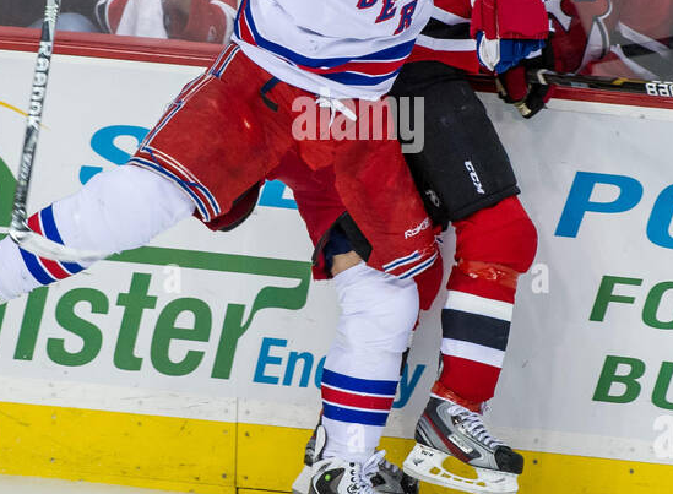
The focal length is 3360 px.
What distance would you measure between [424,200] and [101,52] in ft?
3.28

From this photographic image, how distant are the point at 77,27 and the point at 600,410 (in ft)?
5.30

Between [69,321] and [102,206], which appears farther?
[69,321]

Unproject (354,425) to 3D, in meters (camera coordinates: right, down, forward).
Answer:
(0.04, 0.39, 7.40)

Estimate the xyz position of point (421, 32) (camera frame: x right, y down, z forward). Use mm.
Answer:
(196, -497, 7783)

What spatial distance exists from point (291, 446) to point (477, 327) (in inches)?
36.0

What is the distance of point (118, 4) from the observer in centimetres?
834

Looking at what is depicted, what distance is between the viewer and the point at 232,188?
7243 mm

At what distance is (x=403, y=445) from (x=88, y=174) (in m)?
1.02

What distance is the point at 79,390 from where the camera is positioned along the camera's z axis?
833 cm

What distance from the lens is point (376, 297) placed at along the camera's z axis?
24.1 ft

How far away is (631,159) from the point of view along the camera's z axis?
25.9 ft

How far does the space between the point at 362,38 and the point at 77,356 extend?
1.45 meters

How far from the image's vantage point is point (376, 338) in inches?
290

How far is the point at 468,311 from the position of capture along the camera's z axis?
24.5 feet

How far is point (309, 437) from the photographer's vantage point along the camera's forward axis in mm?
8168

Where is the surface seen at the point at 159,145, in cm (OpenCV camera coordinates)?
(-38, -22, 718)

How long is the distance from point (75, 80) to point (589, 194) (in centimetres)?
130

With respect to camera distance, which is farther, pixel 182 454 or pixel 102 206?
pixel 182 454

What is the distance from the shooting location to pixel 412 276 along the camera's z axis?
7.44 metres
